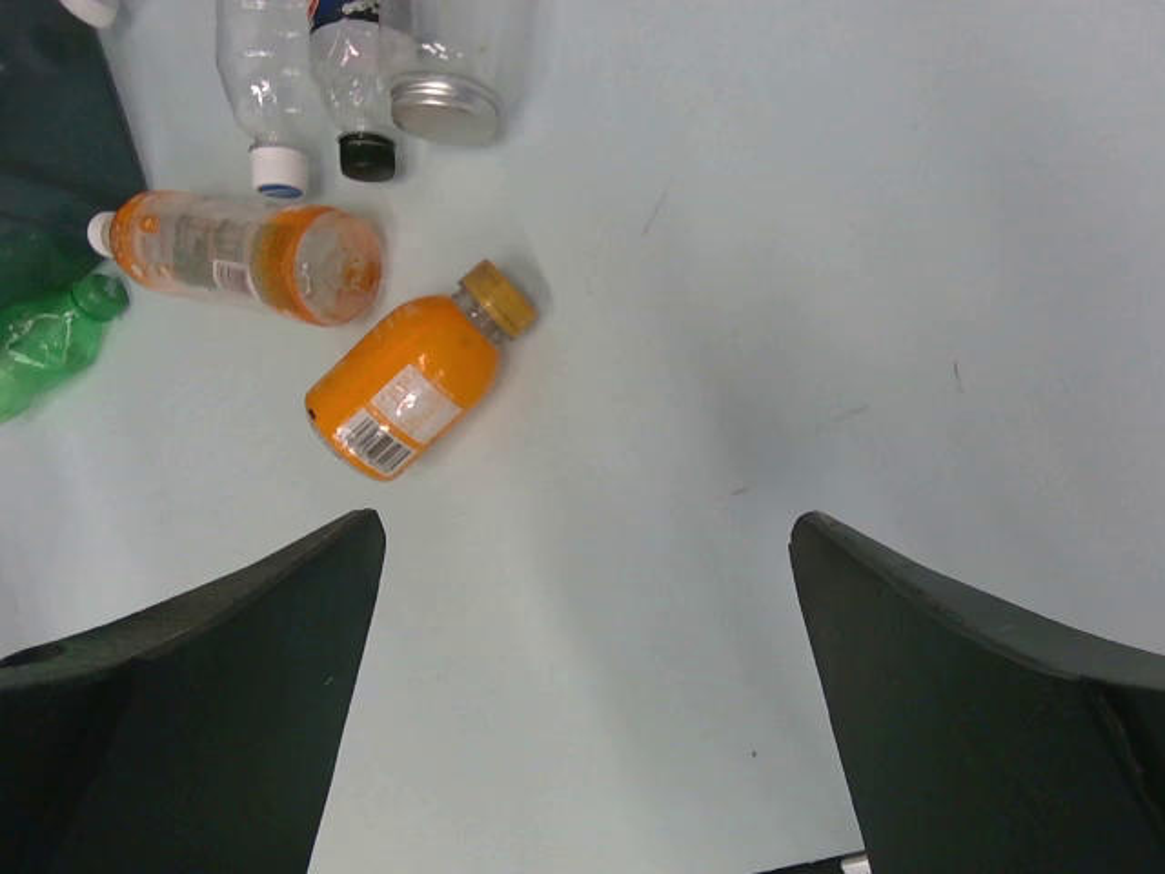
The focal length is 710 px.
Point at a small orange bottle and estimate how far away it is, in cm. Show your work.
Location: (423, 368)
Edges: (335, 452), (510, 282)
Apparent span = √((510 - 335)² + (452 - 282)²) = 244 px
True span ≈ 11.6 cm
Distance from the camera = focal length · true span / apparent span = 710 · 11.6 / 244 = 33.8 cm
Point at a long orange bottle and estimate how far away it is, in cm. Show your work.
Location: (304, 263)
Edges: (225, 299), (245, 201)
Apparent span = √((245 - 225)² + (299 - 201)²) = 100 px
True span ≈ 5.6 cm
Distance from the camera = focal length · true span / apparent span = 710 · 5.6 / 100 = 39.8 cm
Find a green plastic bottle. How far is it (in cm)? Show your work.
Location: (50, 335)
Edges: (27, 302), (75, 372)
Apparent span = √((75 - 27)² + (372 - 302)²) = 85 px
True span ≈ 5.7 cm
Distance from the camera = focal length · true span / apparent span = 710 · 5.7 / 85 = 47.6 cm
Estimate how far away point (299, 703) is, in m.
0.11
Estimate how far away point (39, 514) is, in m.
0.56
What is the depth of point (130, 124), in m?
0.52
